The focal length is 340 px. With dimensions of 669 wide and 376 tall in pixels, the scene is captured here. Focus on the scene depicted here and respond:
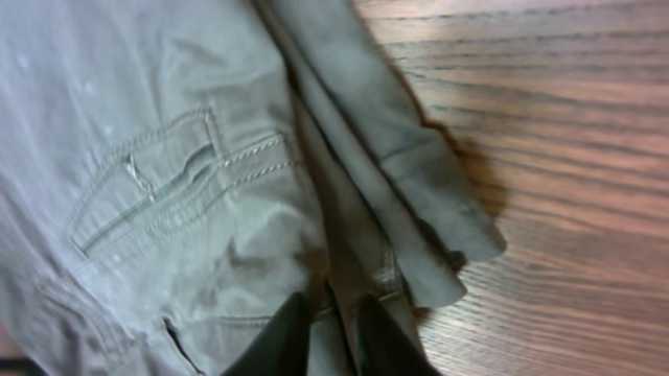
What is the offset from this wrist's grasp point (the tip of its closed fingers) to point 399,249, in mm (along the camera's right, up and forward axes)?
(28, 10, 42)

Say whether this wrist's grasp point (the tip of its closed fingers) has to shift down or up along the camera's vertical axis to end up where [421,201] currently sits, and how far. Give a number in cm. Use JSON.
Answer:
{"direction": "up", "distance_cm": 2.9}

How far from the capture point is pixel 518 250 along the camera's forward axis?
0.139 meters

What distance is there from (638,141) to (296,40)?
0.129 metres

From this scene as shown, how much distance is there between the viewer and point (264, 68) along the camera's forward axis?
0.139 m

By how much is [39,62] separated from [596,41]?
10.51 inches

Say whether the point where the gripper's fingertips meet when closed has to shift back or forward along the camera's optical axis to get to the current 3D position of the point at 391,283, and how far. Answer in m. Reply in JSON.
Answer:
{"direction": "forward", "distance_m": 0.043}

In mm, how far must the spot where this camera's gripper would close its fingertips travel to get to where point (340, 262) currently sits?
40

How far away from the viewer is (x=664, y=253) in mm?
122

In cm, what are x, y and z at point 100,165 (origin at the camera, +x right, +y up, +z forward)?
(-13.1, 1.2, 19.1)

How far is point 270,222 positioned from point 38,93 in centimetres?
17.8

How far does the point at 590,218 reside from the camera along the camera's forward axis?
127mm

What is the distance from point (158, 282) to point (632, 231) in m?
0.221

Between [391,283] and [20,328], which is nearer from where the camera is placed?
[391,283]

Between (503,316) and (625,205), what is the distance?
6.7cm

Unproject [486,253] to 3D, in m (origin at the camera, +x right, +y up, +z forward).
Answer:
(0.063, -0.027, 0.137)

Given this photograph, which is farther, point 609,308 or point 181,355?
point 181,355

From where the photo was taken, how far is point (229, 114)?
0.489 feet

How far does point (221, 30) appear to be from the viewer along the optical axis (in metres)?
0.143

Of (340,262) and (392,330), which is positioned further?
(340,262)

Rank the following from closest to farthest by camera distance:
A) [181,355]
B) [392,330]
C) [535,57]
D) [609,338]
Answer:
[392,330] → [535,57] → [609,338] → [181,355]

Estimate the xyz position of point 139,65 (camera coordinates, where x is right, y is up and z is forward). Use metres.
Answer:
(-0.094, 0.059, 0.165)

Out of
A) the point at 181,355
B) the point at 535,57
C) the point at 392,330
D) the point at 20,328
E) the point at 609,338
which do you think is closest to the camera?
the point at 392,330

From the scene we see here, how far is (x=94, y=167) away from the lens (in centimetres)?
19.3

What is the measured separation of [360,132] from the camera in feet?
0.452

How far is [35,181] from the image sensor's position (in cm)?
21.9
